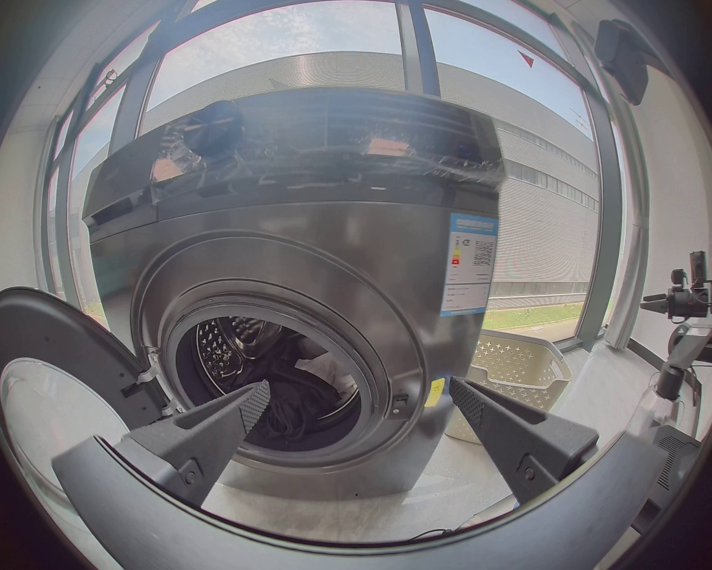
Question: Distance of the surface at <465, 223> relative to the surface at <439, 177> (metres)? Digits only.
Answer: 0.055

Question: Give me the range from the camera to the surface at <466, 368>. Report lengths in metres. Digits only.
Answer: 0.234

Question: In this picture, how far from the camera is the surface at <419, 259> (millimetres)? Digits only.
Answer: 184

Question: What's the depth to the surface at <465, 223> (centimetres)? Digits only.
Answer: 17.6

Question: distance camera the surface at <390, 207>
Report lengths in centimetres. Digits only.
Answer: 16.7

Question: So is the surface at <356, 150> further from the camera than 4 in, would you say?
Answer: yes

